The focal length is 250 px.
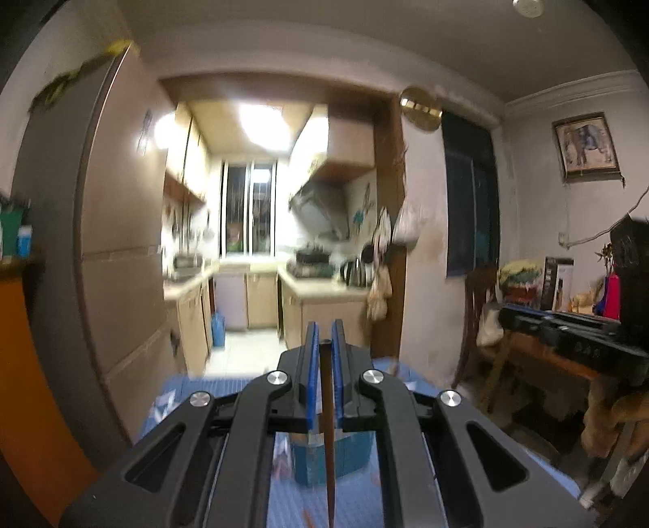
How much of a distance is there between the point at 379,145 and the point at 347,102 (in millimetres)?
378

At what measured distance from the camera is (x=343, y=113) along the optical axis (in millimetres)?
1522

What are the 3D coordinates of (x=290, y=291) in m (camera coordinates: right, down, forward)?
(-0.282, 0.182, 1.981)

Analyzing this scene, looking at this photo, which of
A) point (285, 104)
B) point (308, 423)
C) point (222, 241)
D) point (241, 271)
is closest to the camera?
point (308, 423)

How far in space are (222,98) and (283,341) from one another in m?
2.43

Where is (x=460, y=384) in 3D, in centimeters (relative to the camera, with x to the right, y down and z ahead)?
(111.7, 95.0, 167.5)

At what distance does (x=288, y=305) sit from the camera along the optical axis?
2171 mm

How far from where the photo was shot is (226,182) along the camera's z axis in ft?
10.38

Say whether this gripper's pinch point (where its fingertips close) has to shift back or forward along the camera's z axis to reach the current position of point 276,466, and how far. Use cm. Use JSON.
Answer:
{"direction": "forward", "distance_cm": 21.7}

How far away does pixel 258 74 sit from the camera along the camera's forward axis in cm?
108.1

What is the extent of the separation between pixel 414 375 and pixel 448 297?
1.07 metres

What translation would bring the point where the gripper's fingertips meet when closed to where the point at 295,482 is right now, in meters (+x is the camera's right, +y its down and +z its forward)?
(-0.052, 0.334, 0.180)

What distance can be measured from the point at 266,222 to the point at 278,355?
1.92 metres

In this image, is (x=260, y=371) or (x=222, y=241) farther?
(x=222, y=241)

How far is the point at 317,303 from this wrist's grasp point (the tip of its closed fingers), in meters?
1.47

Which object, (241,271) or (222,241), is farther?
(222,241)

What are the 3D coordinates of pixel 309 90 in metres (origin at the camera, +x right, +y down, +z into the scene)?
(-0.099, -1.112, 1.267)

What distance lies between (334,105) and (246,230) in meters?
2.30

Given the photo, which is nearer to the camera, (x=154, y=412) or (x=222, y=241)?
(x=154, y=412)

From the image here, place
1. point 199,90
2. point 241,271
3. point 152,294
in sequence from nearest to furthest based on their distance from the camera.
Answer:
1. point 152,294
2. point 199,90
3. point 241,271

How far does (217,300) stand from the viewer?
2.76 meters

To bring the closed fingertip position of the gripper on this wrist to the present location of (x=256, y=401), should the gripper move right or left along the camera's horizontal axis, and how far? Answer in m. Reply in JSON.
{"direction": "left", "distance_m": 0.020}

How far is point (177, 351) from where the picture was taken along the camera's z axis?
4.523 feet

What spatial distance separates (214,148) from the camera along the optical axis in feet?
8.85

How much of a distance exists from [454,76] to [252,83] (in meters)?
1.60

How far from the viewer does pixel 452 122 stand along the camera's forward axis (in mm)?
1579

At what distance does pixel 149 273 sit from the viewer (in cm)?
83.4
